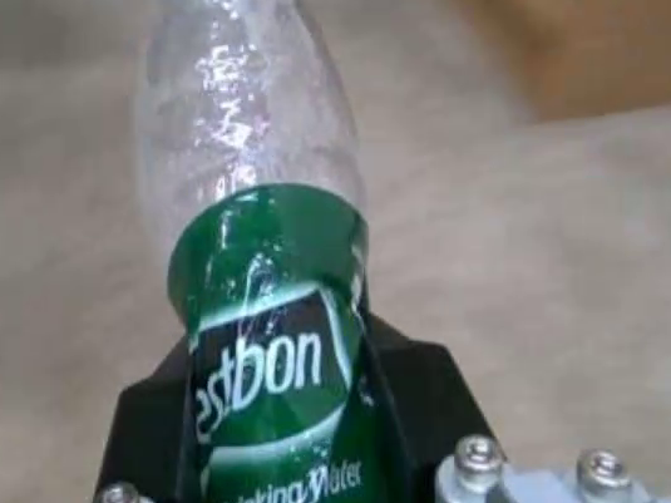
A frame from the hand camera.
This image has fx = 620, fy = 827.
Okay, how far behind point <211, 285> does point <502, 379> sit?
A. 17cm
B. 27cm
B
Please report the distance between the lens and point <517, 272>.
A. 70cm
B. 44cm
B
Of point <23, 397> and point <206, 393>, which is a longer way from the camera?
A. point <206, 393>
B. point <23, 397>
B
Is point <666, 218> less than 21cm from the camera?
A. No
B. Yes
A
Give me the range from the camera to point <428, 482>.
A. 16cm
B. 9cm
B
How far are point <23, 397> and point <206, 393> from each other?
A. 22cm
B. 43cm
A
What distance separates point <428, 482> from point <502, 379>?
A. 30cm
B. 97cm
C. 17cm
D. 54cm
A
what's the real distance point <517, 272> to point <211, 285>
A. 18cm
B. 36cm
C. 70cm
B
